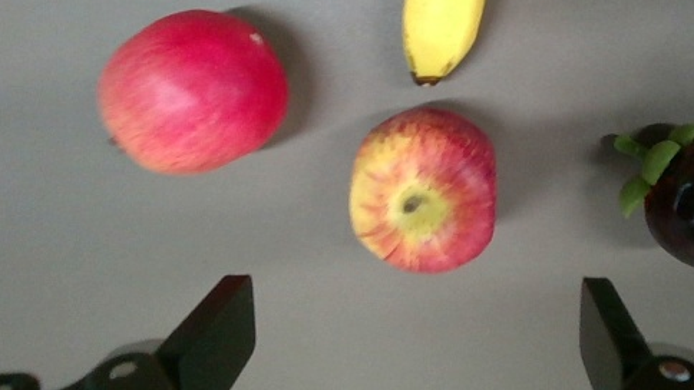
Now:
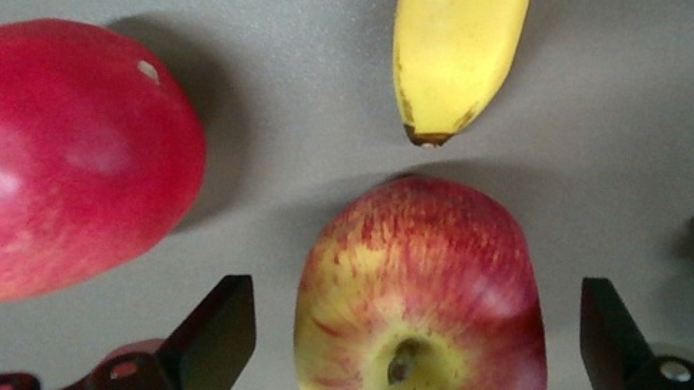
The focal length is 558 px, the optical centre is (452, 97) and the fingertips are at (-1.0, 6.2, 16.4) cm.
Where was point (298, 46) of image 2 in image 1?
[344, 25]
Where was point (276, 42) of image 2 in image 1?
[330, 22]
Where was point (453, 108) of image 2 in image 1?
[440, 60]
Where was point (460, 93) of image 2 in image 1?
[443, 51]
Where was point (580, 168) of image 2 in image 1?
[527, 104]
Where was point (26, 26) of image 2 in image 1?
[187, 13]
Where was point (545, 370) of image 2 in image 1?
[493, 219]
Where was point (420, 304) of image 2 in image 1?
[427, 170]
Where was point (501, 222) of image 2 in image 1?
[479, 135]
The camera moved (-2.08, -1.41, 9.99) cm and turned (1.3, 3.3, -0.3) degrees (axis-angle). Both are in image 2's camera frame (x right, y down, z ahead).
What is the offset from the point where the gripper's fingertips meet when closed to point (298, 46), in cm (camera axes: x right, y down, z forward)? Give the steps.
Same point in image 1: (344, 25)
Lens distortion: small
Corrected for the turn = (344, 25) rotated by (-1.3, -3.3, 0.3) degrees = (311, 36)
Parallax in x = 311 − 298 = 13 px
Pixels from centre = 311 − 452 = -141 px
Depth = (focal length × move right − pixels from centre × move ahead) / parallax = (558 × (-2.08) − (-141) × 9.99) / 13 = (-1160.64 − (-1408.59)) / 13 = 247.95 / 13 = 19.1 cm
Right of the camera = (x − centre x) × depth / focal length = (298 − 452) × 19.1 / 558 = -5.3 cm
Down from the camera = (y − centre y) × depth / focal length = (46 − 97) × 19.1 / 558 = -1.7 cm
From the fingertips = (right, down, depth) − fingertips = (-5.3, -1.7, 19.1) − (-1.0, 6.2, 16.4) = (-4.3, -7.9, 2.7) cm
Would closing now pinch that exact spot? no
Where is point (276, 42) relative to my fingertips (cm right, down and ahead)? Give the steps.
Same point in image 1: (330, 22)
Lens distortion: small
Corrected for the turn = (330, 22) rotated by (-1.3, -3.3, 0.3) degrees = (297, 33)
Parallax in x = 297 − 276 = 21 px
Pixels from centre = 297 − 452 = -155 px
Depth = (focal length × move right − pixels from centre × move ahead) / parallax = (558 × (-2.08) − (-155) × 9.99) / 21 = (-1160.64 − (-1548.45)) / 21 = 387.81 / 21 = 18.5 cm
Right of the camera = (x − centre x) × depth / focal length = (276 − 452) × 18.5 / 558 = -5.8 cm
Down from the camera = (y − centre y) × depth / focal length = (42 − 97) × 18.5 / 558 = -1.8 cm
From the fingertips = (right, down, depth) − fingertips = (-5.8, -1.8, 18.5) − (-1.0, 6.2, 16.4) = (-4.8, -8.0, 2.1) cm
Would closing now pinch that exact spot? no
